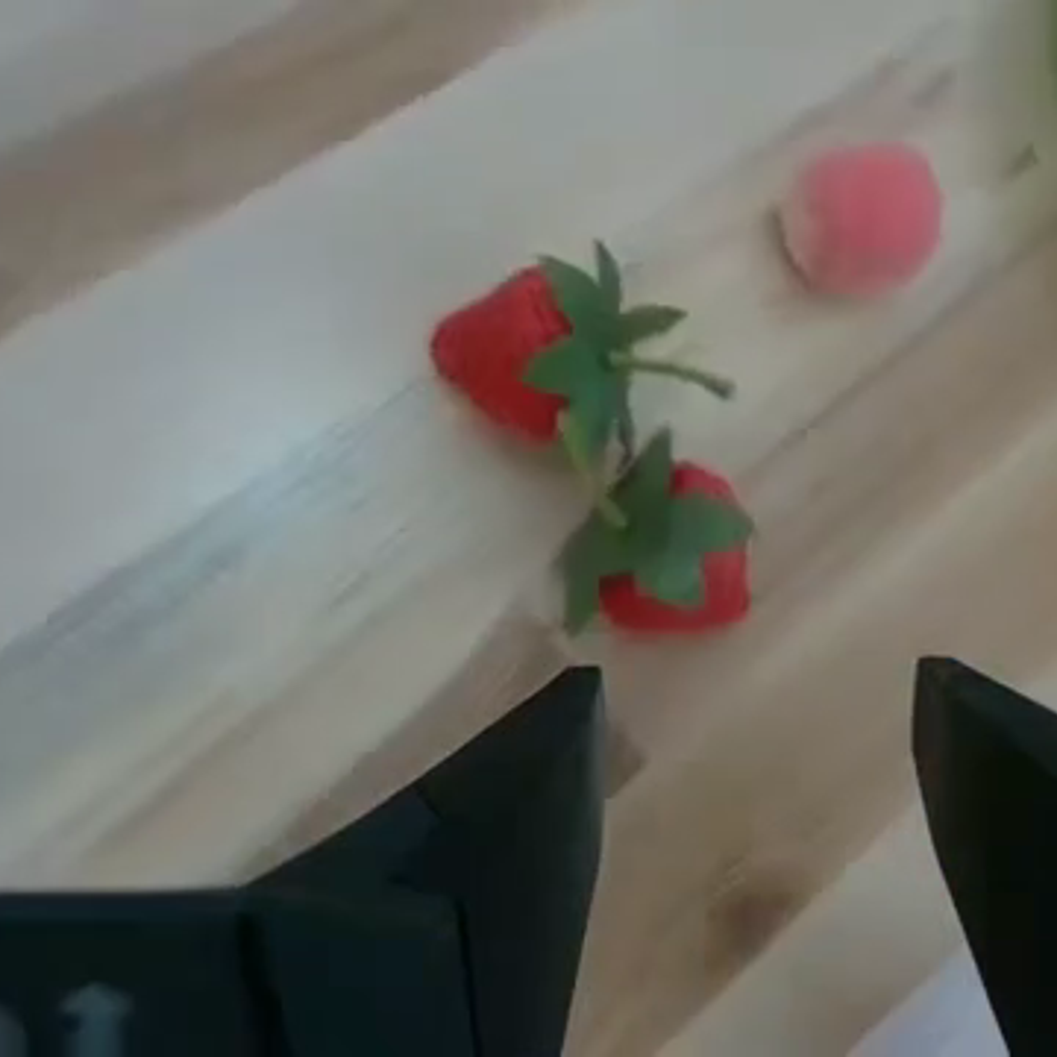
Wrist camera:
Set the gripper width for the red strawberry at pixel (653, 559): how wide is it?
about 3.1 centimeters
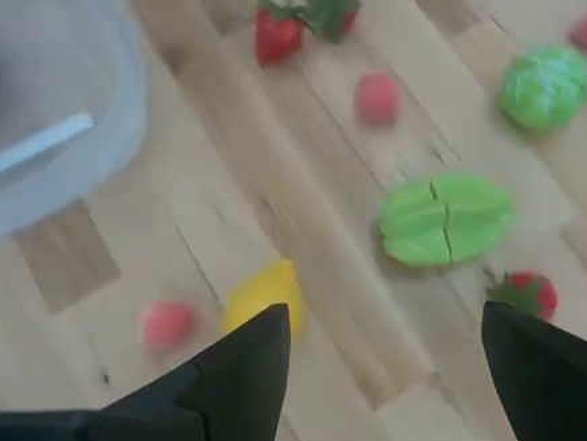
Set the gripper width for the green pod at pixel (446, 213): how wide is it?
about 4.9 centimeters
